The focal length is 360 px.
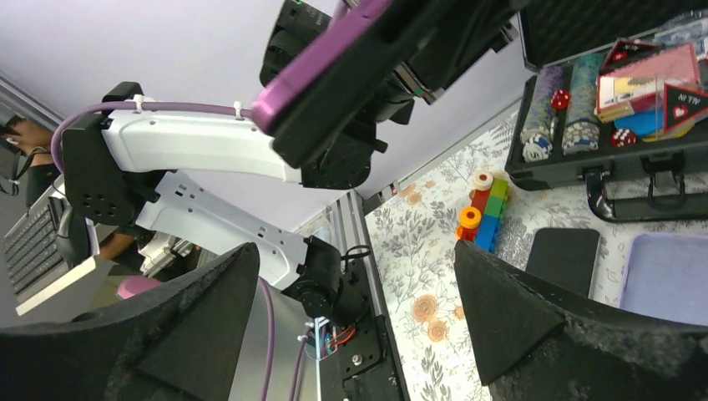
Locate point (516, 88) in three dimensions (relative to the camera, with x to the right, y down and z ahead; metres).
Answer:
(0.317, -0.231, 0.717)

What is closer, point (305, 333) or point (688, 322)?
point (688, 322)

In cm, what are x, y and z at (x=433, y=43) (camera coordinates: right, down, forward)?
(3.6, -7.6, 17.1)

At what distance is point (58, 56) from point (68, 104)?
81 mm

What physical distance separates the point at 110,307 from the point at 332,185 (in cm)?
26.4

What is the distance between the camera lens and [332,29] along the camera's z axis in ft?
0.317

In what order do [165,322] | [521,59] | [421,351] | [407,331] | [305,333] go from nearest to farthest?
[165,322] < [421,351] < [407,331] < [305,333] < [521,59]

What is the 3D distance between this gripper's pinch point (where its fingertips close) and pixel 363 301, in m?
0.416

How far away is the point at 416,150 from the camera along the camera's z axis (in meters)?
0.770

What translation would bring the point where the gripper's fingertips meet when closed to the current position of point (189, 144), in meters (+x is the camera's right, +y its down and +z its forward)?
(-0.153, -0.073, 0.181)

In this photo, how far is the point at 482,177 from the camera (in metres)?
0.505

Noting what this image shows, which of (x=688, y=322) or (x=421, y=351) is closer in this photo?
(x=688, y=322)

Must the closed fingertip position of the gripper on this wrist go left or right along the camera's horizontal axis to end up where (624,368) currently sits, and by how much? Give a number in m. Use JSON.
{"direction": "right", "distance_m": 0.042}

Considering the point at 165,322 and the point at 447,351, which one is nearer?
the point at 165,322

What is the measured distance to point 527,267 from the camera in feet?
1.399

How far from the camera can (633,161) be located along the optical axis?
0.388 metres

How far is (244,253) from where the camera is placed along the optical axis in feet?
0.434

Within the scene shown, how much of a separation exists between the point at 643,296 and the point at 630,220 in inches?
3.42

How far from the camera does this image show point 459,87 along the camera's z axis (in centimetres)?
70.1

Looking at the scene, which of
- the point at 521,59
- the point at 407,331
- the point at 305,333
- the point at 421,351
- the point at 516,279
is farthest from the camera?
the point at 521,59

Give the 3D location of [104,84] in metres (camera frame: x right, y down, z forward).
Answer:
(-0.437, -0.207, 0.618)

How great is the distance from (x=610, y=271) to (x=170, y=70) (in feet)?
2.314

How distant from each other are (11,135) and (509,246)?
33.01 inches

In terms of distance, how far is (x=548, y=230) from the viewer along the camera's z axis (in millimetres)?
441

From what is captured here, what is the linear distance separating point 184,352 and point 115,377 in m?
0.024

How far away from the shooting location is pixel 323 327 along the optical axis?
58.9 centimetres

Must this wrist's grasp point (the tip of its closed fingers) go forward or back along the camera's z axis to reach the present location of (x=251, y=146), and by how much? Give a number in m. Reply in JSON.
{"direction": "forward", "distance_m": 0.176}
